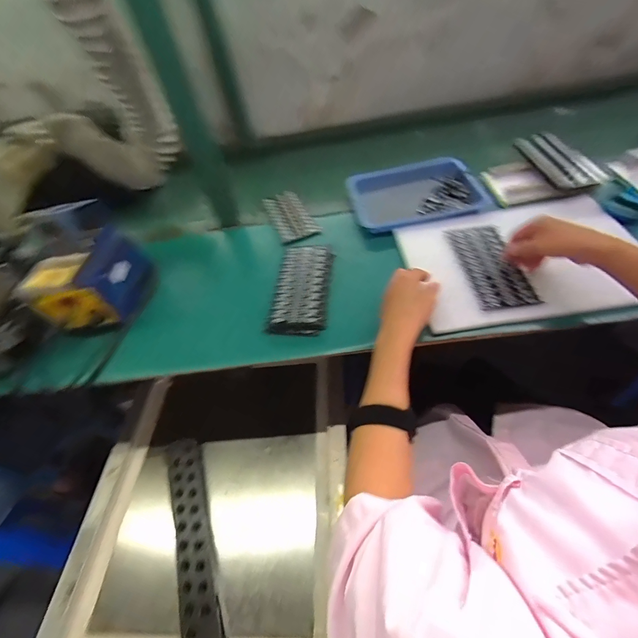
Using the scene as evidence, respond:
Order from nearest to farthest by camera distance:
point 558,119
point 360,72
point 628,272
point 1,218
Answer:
point 628,272, point 1,218, point 558,119, point 360,72

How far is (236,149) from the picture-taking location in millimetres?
925

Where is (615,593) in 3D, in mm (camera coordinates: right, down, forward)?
(120, 111, 140)

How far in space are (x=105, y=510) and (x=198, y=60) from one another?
92.2 cm

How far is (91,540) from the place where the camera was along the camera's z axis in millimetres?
526

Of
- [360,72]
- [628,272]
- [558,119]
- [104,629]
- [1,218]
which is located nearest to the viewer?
[628,272]

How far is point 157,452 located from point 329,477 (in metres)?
0.329

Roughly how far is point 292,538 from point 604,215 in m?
0.679

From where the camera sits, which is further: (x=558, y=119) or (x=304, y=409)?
(x=558, y=119)

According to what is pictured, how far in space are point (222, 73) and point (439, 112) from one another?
54.8cm

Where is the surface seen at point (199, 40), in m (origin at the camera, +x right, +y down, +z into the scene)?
(-0.258, -0.602, 0.745)

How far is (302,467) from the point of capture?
1.836 feet

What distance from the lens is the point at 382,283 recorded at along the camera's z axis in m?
0.506

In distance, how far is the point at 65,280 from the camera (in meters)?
0.488

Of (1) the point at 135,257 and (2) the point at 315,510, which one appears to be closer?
(2) the point at 315,510

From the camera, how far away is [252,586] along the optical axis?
0.470 metres

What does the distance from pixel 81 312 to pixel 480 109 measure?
95.8 cm

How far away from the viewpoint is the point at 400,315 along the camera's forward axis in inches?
15.97

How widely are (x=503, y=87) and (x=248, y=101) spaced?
2.859ft

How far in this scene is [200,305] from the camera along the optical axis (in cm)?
63.8

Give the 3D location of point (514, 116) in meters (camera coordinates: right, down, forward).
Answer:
(0.475, -0.493, 0.842)

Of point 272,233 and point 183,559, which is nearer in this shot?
point 183,559

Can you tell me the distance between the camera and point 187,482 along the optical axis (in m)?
0.559
